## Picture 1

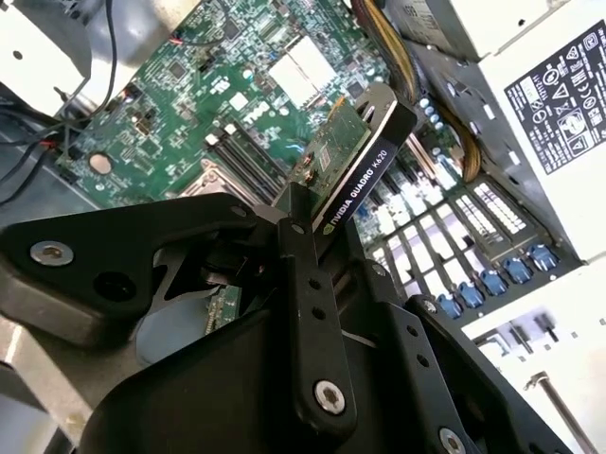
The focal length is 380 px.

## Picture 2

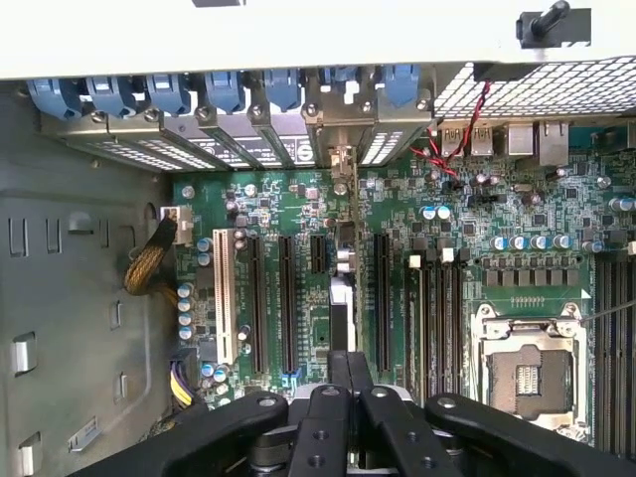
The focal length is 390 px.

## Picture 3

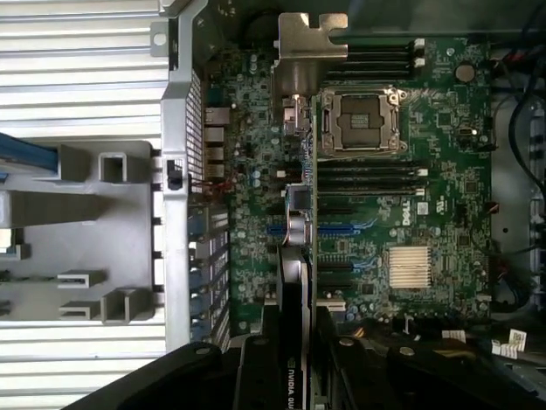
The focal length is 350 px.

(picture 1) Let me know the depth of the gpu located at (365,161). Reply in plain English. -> Roughly 128 mm from the viewpoint.
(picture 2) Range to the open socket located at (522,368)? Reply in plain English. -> That's 255 mm.
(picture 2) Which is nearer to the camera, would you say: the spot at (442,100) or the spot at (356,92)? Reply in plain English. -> Pretty sure it's the spot at (356,92).
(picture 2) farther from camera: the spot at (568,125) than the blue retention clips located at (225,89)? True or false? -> True
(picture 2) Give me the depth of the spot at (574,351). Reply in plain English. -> The camera is 253 mm from the spot at (574,351).
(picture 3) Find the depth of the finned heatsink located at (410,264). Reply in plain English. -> Roughly 370 mm.
